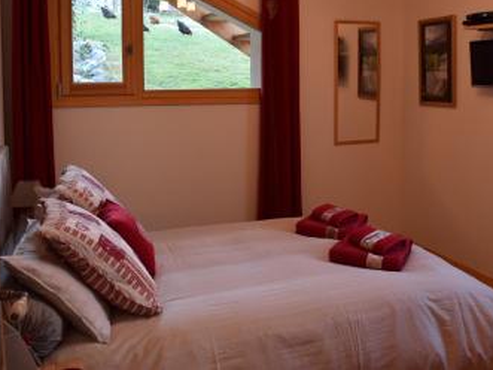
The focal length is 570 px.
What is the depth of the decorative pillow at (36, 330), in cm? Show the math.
Endpoints: (3, 290), (52, 353)
True span: about 25.5 cm
Span in pixels = sqrt((52 - 3)^2 + (353 - 290)^2) = 80 px
Depth = focal length * true span / span in pixels = 570 * 25.5 / 80 = 181.7 cm
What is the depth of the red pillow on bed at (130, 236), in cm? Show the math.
Endpoints: (99, 207), (156, 273)
True span: about 37.9 cm
Span in pixels = sqrt((156 - 99)^2 + (273 - 207)^2) = 87 px
Depth = focal length * true span / span in pixels = 570 * 37.9 / 87 = 248.3 cm
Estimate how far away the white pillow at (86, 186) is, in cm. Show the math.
Endpoints: (60, 173), (118, 202)
True span: about 29.5 cm
Span in pixels = sqrt((118 - 60)^2 + (202 - 173)^2) = 65 px
Depth = focal length * true span / span in pixels = 570 * 29.5 / 65 = 258.7 cm
